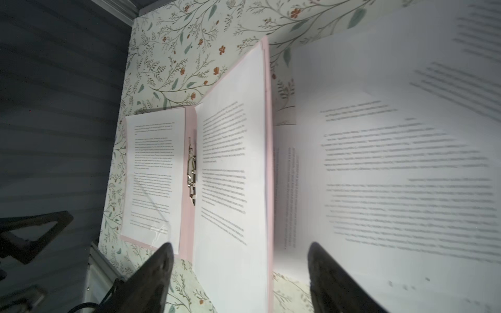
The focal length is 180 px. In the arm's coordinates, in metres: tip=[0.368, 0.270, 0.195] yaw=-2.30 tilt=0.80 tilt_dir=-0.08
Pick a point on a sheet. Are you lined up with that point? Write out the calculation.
Sheet: at (155, 131)
Where the gripper would land if lowered vertically: (308, 206)
Offset right in the picture ≈ -0.358 m
Offset up in the picture ≈ 0.150 m
Picture right, in the arm's axes = (cos(yaw), sin(yaw)) = (cos(-2.30), sin(-2.30)) = (-0.666, -0.746)
Picture up, in the arm's axes = (-sin(yaw), cos(yaw)) = (0.746, -0.666)
Move = offset right · picture right + offset up · picture up = -0.358 · (-0.666, -0.746) + 0.150 · (0.746, -0.666) = (0.350, 0.167) m
Target = tip + move = (0.368, 0.270) + (0.350, 0.167) = (0.718, 0.437) m
Distance to move = √(0.350² + 0.167²) = 0.388 m
Lined up (within 0.02 m)? 0.388 ≥ 0.02, so no
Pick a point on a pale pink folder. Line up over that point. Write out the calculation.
Pale pink folder: at (185, 254)
Where the gripper would land if lowered vertically: (308, 206)
Offset right in the picture ≈ -0.249 m
Offset up in the picture ≈ -0.109 m
Picture right, in the arm's axes = (cos(yaw), sin(yaw)) = (cos(-2.30), sin(-2.30)) = (-0.666, -0.746)
Picture up, in the arm's axes = (-sin(yaw), cos(yaw)) = (0.746, -0.666)
Move = offset right · picture right + offset up · picture up = -0.249 · (-0.666, -0.746) + (-0.109) · (0.746, -0.666) = (0.085, 0.258) m
Target = tip + move = (0.368, 0.270) + (0.085, 0.258) = (0.453, 0.528) m
Distance to move = √(0.085² + 0.258²) = 0.272 m
Lined up before moving (within 0.02 m)? 0.272 ≥ 0.02, so no
